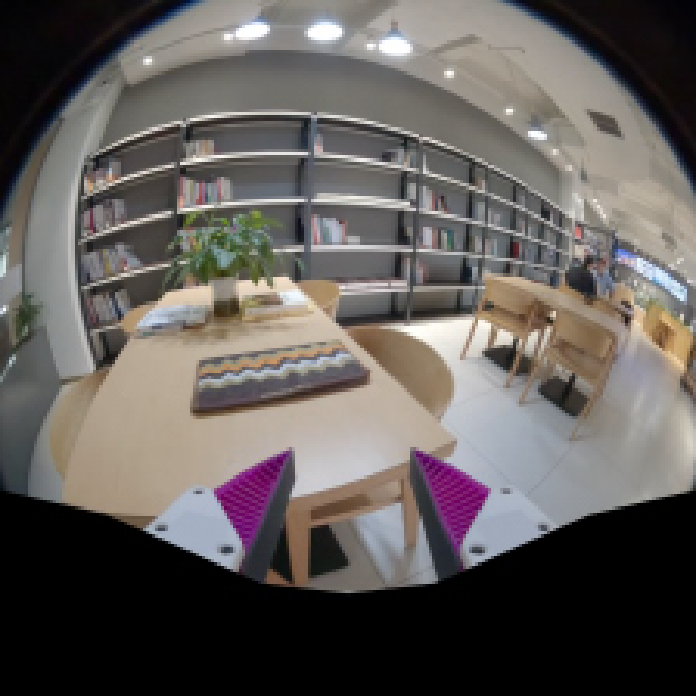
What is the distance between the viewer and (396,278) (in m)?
2.848

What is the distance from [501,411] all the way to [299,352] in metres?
1.557

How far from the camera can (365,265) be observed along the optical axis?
2.735m

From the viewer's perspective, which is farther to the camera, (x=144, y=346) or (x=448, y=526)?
(x=144, y=346)

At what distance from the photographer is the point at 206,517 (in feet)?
0.249

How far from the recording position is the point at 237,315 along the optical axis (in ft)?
2.841

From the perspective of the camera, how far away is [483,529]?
70mm

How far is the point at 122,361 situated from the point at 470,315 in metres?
3.539

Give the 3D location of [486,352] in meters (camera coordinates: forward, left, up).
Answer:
(2.276, -1.262, -0.050)

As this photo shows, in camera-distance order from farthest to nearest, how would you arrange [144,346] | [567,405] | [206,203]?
[206,203] > [567,405] > [144,346]

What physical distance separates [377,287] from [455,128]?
226.4 cm

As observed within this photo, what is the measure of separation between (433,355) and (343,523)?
0.773m

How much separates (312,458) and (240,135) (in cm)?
251.1

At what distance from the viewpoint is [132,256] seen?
1.631 meters

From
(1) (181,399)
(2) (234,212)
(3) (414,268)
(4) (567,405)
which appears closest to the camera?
(1) (181,399)

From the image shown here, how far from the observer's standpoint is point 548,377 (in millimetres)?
1960

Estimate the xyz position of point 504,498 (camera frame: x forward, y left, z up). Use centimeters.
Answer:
(8.5, -6.5, -6.3)

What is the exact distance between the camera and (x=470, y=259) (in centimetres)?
314.2

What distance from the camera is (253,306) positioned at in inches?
32.90

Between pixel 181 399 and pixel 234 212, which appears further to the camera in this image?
pixel 234 212

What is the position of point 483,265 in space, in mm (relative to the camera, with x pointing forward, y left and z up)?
(3032, -1697, 1030)

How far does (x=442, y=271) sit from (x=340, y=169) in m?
1.741

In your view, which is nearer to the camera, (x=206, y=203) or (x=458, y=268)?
(x=206, y=203)
